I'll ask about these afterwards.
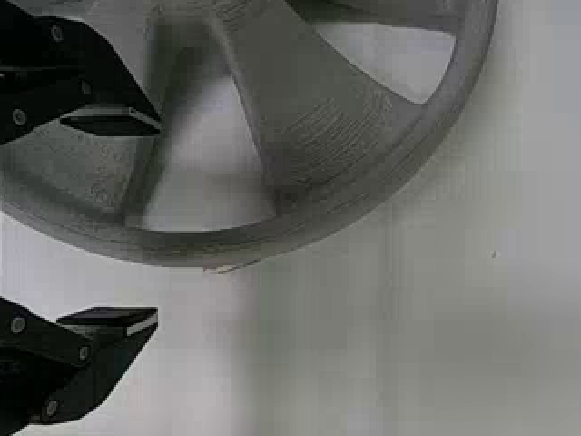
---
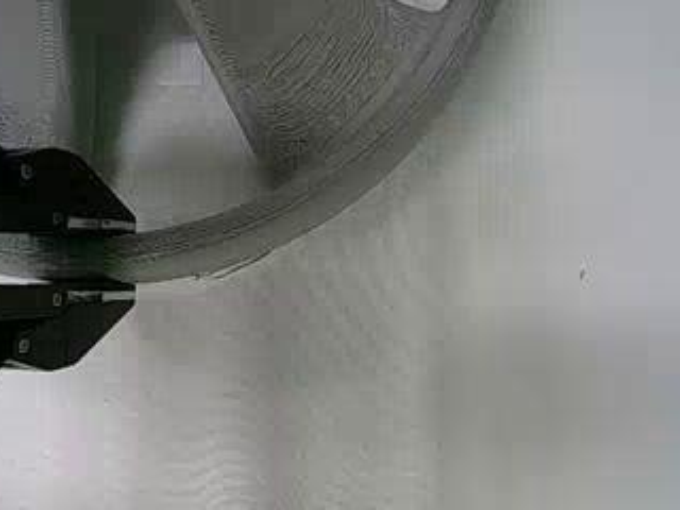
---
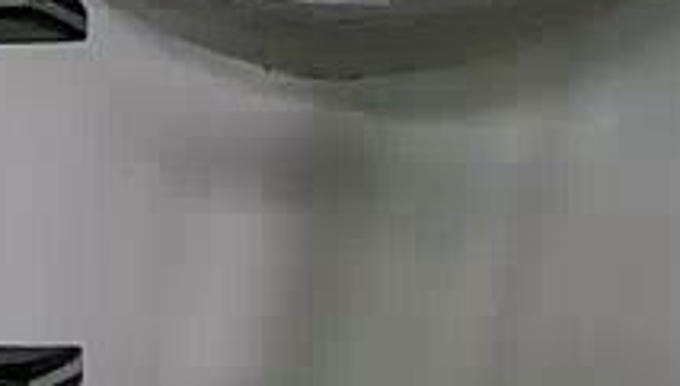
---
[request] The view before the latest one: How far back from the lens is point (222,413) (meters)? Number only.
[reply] 0.178
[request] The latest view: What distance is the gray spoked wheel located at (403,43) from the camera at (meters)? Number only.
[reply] 0.195
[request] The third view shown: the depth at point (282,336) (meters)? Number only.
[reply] 0.226
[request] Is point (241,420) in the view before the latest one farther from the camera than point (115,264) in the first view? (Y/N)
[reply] N
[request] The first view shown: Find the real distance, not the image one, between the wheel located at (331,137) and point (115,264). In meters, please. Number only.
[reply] 0.133
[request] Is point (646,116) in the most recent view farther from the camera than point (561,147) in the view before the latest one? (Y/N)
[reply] Y
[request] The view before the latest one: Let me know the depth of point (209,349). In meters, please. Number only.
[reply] 0.179
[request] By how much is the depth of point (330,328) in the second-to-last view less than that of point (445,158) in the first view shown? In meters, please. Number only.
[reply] 0.030
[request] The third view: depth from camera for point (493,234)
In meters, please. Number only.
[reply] 0.225
